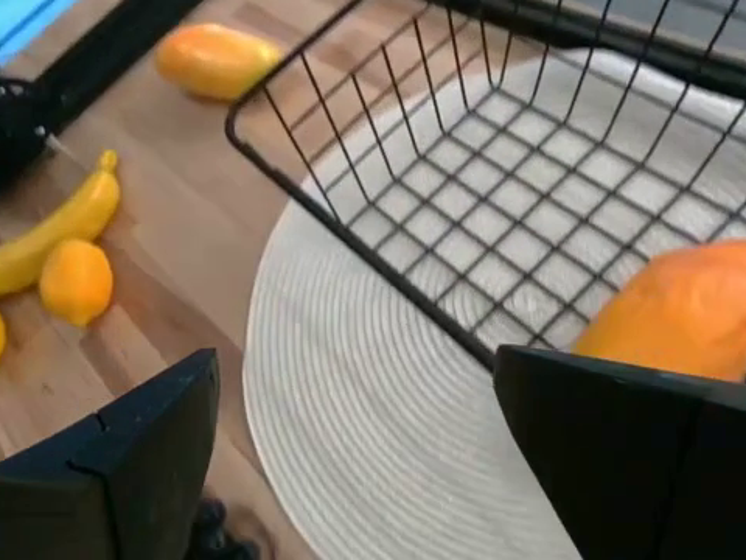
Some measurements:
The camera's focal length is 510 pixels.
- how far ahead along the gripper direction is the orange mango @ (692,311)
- That'd be 10.8 centimeters.
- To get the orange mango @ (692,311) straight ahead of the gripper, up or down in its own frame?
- It's down in the gripper's frame.
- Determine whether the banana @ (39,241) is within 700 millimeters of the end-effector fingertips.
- Yep
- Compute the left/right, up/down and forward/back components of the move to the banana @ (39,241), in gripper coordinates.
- You'd move 23.2 centimeters left, 5.6 centimeters down and 29.3 centimeters forward.
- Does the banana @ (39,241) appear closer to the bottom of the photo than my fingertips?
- Nope.
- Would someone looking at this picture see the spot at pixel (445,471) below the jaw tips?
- Yep.
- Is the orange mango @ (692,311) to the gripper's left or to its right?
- It's right for the orange mango @ (692,311).
